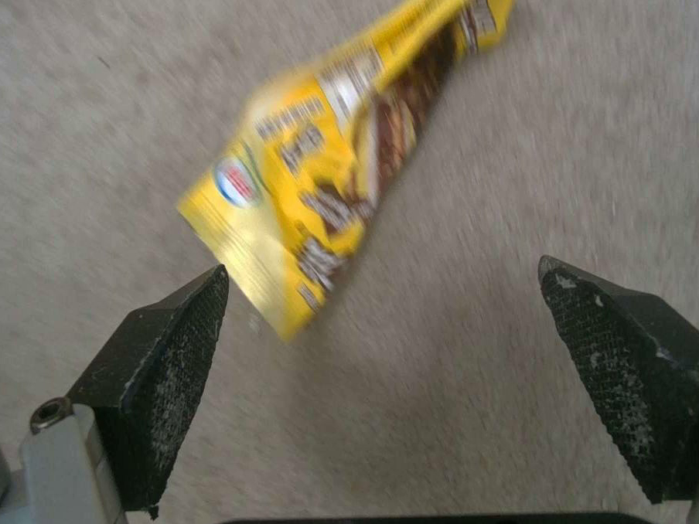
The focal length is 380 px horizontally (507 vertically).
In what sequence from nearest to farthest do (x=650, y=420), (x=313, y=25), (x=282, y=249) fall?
1. (x=650, y=420)
2. (x=282, y=249)
3. (x=313, y=25)

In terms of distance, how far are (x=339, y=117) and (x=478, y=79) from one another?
86 millimetres

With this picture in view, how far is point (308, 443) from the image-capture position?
0.606 ft

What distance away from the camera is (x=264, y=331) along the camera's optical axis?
19.4 cm

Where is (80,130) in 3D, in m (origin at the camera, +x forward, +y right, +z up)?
(0.219, -0.157, 0.058)

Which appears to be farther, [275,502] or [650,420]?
[275,502]

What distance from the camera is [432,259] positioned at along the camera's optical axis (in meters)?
0.195

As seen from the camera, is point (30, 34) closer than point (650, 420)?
No

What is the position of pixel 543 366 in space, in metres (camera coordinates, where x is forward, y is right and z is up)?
(0.184, 0.095, -0.039)

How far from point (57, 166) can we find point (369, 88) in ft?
0.591

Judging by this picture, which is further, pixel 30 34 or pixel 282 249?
pixel 30 34

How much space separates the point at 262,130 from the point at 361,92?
0.051 m

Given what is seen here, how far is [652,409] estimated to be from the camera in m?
0.081

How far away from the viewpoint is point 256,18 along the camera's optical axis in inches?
9.04

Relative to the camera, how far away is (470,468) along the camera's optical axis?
0.588ft

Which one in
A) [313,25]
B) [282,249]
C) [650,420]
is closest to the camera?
[650,420]

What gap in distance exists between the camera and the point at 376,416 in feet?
0.607

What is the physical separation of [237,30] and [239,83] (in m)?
0.029

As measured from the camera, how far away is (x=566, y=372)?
7.21 inches

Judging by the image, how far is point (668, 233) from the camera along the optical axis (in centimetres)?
18.8

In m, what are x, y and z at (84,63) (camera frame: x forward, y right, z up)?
(0.230, -0.162, 0.091)

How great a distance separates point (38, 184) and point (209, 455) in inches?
5.99

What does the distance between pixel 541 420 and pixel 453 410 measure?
0.043 m
